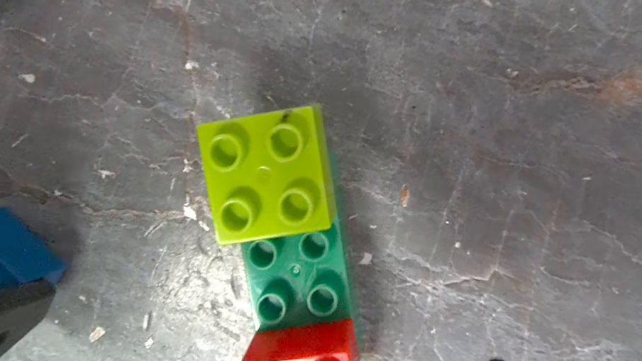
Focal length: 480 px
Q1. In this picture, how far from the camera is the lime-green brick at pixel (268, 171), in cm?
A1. 13.0 centimeters

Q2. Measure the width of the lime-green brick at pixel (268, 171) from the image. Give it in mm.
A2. 34 millimeters

